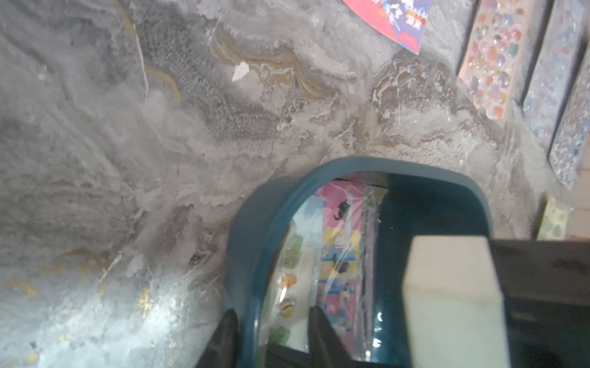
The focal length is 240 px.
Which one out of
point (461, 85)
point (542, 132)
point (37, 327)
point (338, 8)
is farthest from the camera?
point (542, 132)

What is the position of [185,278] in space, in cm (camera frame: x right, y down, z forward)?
(-6.0, 4.8, 12.8)

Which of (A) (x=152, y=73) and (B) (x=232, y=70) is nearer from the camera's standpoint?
(A) (x=152, y=73)

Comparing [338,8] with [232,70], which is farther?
[338,8]

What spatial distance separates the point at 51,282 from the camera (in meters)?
0.099

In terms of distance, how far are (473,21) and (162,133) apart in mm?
294

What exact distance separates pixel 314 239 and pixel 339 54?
0.118 meters

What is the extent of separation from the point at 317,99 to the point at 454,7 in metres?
0.174

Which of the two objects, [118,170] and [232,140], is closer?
[118,170]

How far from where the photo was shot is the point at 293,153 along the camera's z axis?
15.7 cm

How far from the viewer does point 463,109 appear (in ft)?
0.828

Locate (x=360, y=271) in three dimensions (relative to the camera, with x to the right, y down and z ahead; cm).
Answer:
(4.6, 5.8, 17.9)

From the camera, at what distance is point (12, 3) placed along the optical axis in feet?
0.278

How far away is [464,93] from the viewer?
0.811 feet

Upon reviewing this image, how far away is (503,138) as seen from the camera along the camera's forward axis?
298 millimetres

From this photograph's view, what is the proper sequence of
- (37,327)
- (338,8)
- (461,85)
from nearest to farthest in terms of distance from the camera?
(37,327) → (338,8) → (461,85)

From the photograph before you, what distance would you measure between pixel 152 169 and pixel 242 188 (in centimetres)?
4.8

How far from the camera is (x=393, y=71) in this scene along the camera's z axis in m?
0.197

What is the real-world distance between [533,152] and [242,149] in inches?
15.48

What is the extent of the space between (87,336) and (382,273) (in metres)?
0.181

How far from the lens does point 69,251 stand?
101 millimetres

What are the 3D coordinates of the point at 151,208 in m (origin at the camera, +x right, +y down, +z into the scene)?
(-0.073, 0.012, 0.117)

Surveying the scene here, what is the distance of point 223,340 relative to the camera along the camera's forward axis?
7.5 centimetres
